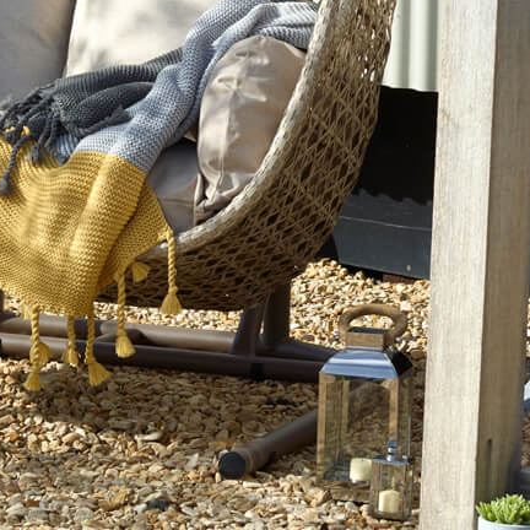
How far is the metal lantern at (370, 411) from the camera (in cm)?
518.2
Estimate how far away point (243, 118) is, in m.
5.182
